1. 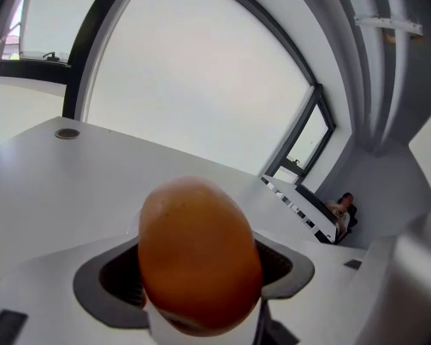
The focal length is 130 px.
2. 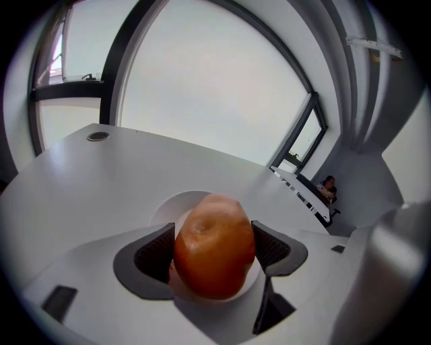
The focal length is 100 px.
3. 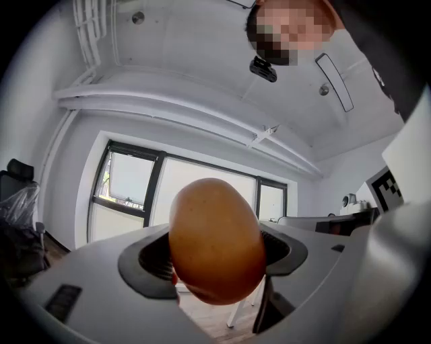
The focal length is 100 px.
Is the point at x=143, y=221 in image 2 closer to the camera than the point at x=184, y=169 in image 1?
yes
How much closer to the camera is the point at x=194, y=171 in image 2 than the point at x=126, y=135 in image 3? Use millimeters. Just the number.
686
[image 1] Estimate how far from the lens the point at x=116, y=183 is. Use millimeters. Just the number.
196
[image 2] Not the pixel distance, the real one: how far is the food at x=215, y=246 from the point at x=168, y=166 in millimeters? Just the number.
208
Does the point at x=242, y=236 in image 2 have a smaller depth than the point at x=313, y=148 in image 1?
yes
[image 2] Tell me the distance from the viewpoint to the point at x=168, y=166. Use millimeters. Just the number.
228
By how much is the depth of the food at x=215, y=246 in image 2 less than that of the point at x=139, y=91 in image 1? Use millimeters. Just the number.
479
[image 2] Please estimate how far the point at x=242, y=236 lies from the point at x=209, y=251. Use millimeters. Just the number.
29
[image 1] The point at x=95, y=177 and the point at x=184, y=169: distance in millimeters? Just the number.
230
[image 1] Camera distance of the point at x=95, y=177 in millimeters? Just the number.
175
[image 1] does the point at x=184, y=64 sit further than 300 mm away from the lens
yes
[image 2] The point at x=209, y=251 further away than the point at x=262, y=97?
no
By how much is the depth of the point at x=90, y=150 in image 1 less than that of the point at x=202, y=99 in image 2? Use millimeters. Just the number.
382
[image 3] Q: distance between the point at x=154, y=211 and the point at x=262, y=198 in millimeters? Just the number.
1769
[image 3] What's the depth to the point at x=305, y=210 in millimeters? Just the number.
1741
